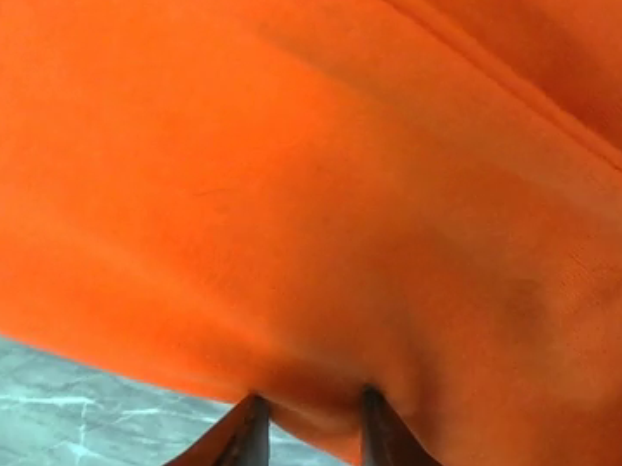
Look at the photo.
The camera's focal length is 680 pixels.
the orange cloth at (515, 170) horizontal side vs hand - Right.
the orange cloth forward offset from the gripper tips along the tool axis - 1 cm.
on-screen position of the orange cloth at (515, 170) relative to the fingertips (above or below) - Above.
